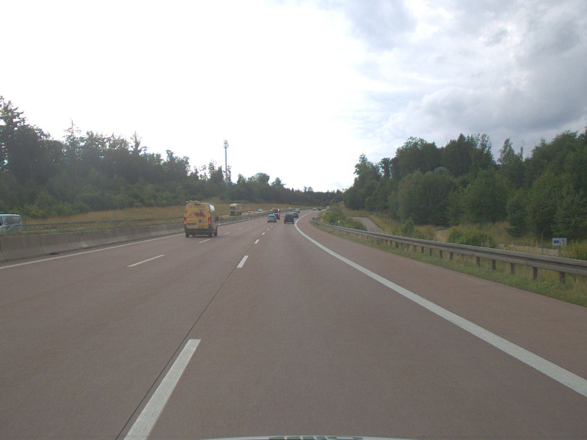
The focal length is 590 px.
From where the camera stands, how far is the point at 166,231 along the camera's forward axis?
166ft

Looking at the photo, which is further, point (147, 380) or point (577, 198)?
point (577, 198)

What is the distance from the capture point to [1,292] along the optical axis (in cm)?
1225

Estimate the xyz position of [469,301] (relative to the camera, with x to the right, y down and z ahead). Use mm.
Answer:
(3330, 1480, 11311)

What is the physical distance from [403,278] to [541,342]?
8060 millimetres

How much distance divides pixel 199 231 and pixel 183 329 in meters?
34.9

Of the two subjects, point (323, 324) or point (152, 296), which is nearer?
point (323, 324)

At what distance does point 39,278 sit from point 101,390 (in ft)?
35.1

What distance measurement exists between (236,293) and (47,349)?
18.4 ft

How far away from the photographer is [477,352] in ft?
22.9

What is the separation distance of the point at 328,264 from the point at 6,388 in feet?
50.9

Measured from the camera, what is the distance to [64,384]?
5430mm

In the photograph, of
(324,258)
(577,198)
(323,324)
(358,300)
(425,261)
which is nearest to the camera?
(323,324)

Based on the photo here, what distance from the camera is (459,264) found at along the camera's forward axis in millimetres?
19266

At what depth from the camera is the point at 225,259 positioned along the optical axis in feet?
73.9

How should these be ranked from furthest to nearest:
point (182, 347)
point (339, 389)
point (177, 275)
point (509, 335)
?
point (177, 275)
point (509, 335)
point (182, 347)
point (339, 389)

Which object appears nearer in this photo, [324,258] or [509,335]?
[509,335]

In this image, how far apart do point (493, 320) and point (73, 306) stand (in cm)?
700

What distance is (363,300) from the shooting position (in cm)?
1145

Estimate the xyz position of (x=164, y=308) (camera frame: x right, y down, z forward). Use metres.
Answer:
(-2.20, 1.44, 10.13)

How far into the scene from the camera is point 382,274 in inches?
668

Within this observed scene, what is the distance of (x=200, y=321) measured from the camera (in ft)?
29.4

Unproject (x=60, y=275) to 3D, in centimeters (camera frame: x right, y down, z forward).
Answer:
(-624, 142, 1578)
